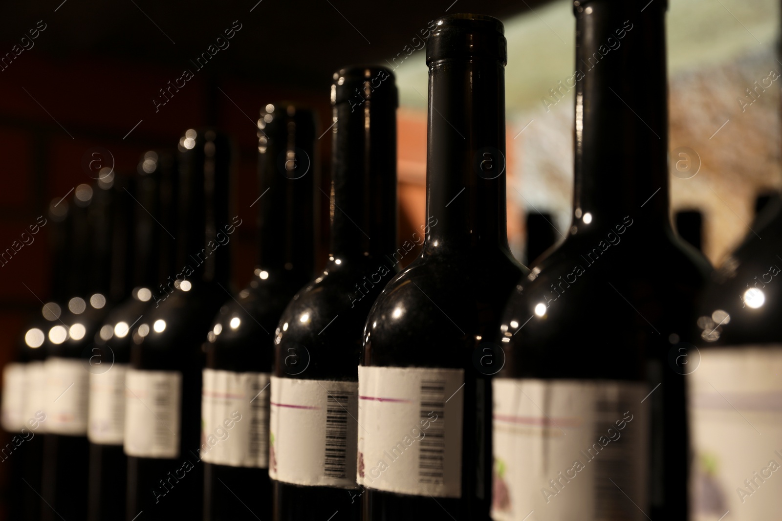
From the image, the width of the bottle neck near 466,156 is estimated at one inch.
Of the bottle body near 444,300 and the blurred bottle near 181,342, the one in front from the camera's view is the bottle body.
